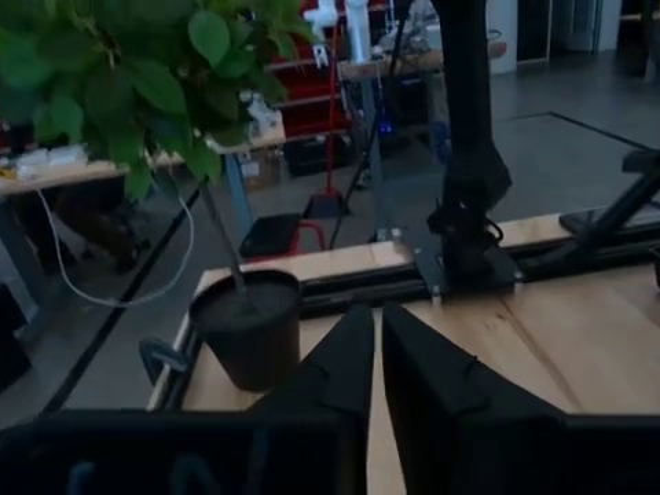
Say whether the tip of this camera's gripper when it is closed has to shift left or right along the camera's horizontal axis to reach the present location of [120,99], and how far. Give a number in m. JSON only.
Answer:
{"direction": "left", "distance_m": 0.144}

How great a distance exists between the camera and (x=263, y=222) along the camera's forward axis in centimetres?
226.8

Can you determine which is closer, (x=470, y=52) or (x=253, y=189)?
(x=470, y=52)

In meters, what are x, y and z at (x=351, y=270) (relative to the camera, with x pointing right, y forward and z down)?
(0.033, 0.684, 0.035)

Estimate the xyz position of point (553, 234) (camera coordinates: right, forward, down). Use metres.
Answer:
(0.348, 0.679, -0.020)

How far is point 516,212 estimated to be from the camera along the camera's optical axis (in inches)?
102.08

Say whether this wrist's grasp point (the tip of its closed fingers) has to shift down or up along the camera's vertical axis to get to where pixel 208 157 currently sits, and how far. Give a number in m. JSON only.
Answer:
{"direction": "up", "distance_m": 0.088}

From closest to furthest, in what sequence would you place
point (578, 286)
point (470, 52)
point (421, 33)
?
point (470, 52)
point (578, 286)
point (421, 33)

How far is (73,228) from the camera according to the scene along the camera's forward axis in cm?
267.1

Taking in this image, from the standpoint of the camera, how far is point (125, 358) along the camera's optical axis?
2.037 meters

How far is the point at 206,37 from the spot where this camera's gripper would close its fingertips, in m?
0.245

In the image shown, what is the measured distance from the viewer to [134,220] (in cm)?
334.1

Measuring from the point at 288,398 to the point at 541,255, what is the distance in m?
0.629

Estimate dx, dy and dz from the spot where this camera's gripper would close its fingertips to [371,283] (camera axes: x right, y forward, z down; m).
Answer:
(0.045, 0.510, 0.031)

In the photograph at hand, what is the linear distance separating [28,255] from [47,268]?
222 millimetres

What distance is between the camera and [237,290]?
477mm

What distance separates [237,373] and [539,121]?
14.639 feet

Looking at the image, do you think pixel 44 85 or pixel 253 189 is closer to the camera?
pixel 44 85

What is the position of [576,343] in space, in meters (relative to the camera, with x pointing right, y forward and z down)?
(0.267, 0.470, 0.103)

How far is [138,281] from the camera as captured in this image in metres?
2.718

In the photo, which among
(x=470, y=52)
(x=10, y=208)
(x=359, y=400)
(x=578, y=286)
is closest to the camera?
(x=359, y=400)

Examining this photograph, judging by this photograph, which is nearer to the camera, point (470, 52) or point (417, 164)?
point (470, 52)

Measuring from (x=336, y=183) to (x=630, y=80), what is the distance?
3945 mm

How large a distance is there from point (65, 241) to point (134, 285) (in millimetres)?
700

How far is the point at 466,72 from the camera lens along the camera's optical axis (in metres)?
0.471

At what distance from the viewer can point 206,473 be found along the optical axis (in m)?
0.036

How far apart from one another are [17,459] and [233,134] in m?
0.333
